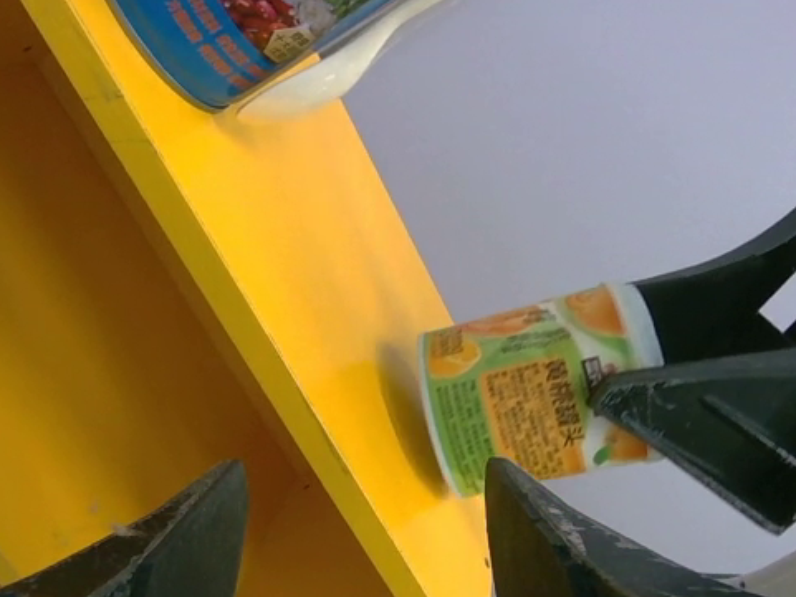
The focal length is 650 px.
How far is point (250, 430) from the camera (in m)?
0.454
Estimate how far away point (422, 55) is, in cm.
74.1
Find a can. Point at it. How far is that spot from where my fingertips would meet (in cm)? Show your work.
Where the fingertips would meet: pixel (361, 469), depth ≈ 14.9 cm
Can: pixel (512, 377), depth ≈ 24.3 cm
Ahead = object depth - fingertip depth = 24.3 - 14.9 = 9.4 cm
Right of the fingertips ≈ 5.5 cm
Down from the fingertips ≈ -2.2 cm
Distance = √(ahead² + right² + down²) = √(9.4² + 5.5² + (-2.2)²) = 11.1 cm
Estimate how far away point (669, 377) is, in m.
0.222
